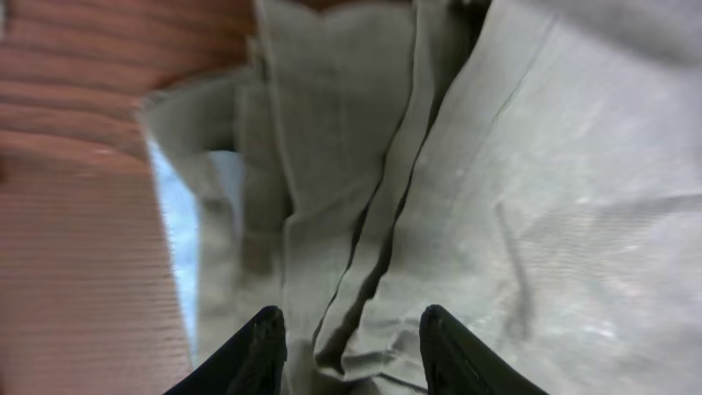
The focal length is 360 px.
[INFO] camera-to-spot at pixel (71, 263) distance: 15.4cm
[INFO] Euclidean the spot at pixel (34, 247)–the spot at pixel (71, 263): 1.5cm
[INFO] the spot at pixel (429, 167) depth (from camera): 16.6cm
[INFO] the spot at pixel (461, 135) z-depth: 16.6cm
